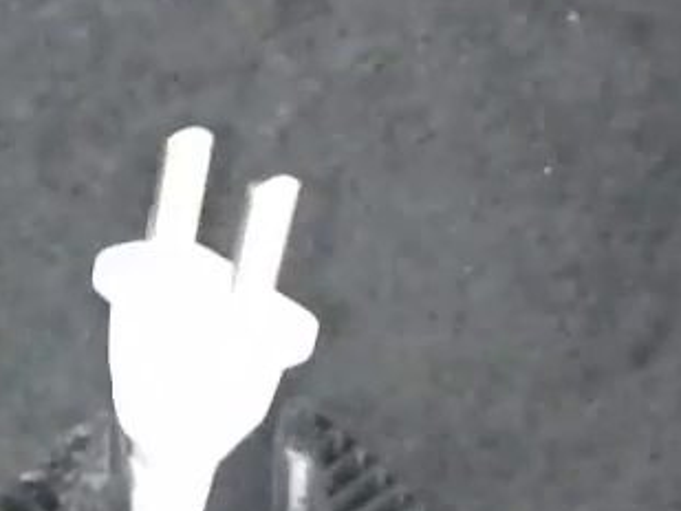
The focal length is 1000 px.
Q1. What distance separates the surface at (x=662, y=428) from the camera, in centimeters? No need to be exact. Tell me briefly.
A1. Roughly 14 centimetres.

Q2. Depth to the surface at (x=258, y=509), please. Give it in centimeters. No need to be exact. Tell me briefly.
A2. Its depth is about 13 centimetres.

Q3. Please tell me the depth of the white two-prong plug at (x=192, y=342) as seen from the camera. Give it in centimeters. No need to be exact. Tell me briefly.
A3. It's roughly 11 centimetres from the lens.

